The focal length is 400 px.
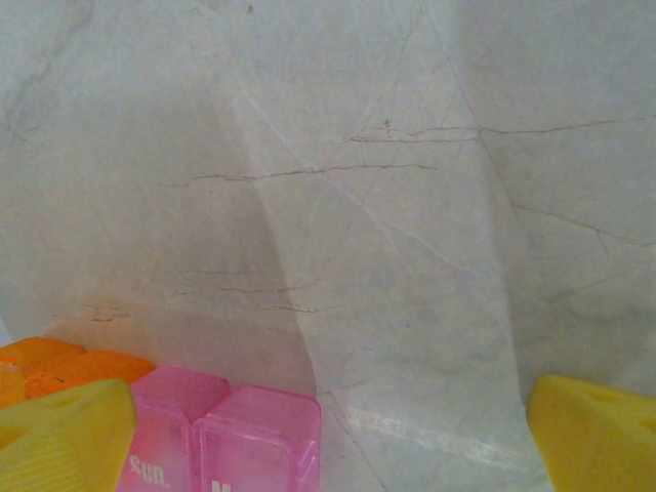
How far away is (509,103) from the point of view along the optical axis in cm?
8.5

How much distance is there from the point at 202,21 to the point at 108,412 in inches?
3.82

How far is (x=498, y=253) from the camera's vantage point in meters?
0.091

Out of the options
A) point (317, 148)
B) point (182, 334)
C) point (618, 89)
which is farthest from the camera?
point (182, 334)

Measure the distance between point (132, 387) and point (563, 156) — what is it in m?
0.118

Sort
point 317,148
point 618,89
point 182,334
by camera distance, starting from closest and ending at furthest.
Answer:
point 618,89 < point 317,148 < point 182,334

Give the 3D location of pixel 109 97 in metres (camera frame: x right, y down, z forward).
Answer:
(-0.064, -0.044, 0.118)

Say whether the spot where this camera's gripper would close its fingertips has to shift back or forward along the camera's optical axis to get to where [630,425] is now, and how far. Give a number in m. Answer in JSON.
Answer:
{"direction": "back", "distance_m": 0.026}

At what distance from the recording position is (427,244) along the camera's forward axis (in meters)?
0.095

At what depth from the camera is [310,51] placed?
0.318 feet

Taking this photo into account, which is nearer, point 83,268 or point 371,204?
point 371,204

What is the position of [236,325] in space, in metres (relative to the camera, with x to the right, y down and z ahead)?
(-0.025, 0.023, 0.117)

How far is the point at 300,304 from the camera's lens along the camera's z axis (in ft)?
0.357

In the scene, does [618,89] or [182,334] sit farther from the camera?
[182,334]

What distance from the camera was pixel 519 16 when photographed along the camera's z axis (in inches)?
3.22

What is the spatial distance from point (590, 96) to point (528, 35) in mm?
18

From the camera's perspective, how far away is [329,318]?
0.107 m

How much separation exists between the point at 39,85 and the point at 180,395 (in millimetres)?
106

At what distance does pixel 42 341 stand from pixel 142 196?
6.7 cm

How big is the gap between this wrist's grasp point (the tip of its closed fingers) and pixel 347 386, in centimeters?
1.7

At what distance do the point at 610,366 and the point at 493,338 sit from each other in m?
0.024

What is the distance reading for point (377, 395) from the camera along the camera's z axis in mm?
106

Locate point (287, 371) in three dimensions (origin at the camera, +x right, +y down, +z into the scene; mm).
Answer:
(-10, 35, 113)

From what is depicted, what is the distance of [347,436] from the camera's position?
0.111 metres

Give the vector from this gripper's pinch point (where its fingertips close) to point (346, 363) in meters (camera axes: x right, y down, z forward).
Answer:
(0.005, -0.004, 0.014)

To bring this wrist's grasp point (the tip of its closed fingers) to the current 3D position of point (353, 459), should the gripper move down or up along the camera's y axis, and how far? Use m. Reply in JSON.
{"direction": "down", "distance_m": 0.024}

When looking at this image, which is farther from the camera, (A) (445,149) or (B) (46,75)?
(B) (46,75)
